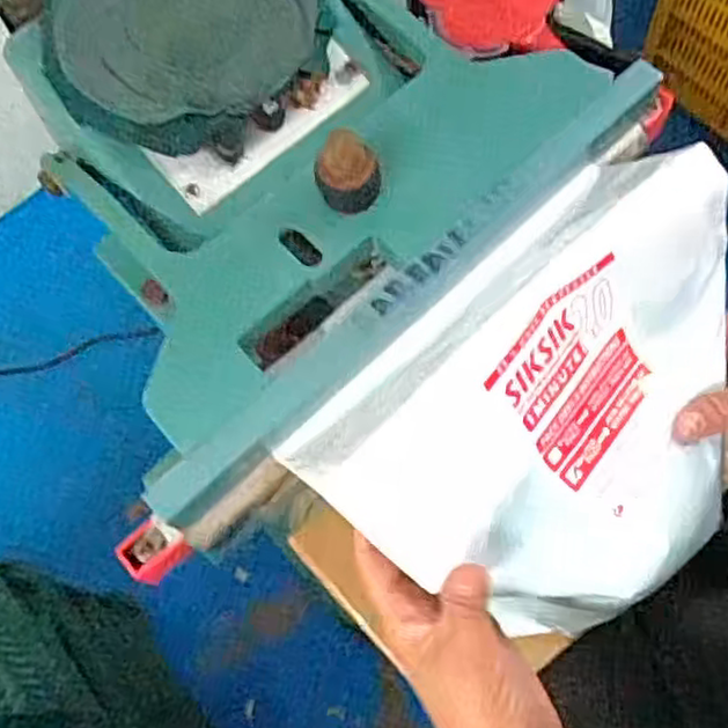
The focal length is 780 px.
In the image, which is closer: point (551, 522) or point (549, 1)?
point (551, 522)

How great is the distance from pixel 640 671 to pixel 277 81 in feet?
1.286

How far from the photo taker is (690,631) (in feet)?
1.472

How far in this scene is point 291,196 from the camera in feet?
1.370

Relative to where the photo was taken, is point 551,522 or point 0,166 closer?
point 551,522

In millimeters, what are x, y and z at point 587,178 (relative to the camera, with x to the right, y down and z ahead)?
(134, -111, 458)

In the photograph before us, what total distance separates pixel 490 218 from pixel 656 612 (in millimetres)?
254

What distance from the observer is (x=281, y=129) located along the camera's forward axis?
0.447 meters

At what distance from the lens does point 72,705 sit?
681 millimetres

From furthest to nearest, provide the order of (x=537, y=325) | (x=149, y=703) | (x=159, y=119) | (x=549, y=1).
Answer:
(x=149, y=703) → (x=549, y=1) → (x=159, y=119) → (x=537, y=325)

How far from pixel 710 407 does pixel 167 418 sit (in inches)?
11.14

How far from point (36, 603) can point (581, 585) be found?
596 millimetres

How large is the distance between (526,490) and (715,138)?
1.063m

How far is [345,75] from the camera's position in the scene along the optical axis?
1.495 ft

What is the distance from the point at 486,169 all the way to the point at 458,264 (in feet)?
0.200

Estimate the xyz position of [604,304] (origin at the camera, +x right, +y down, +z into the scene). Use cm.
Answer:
(12.1, -3.0, 38.8)

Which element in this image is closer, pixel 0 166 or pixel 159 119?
pixel 159 119

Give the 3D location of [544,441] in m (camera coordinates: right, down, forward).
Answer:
(0.090, 0.038, 0.388)

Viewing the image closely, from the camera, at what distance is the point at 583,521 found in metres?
0.394

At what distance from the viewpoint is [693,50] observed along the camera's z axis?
45.50 inches

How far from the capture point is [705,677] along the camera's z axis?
1.406ft

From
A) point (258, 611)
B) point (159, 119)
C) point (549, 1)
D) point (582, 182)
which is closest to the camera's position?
point (159, 119)

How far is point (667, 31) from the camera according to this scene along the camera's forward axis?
1.165 m
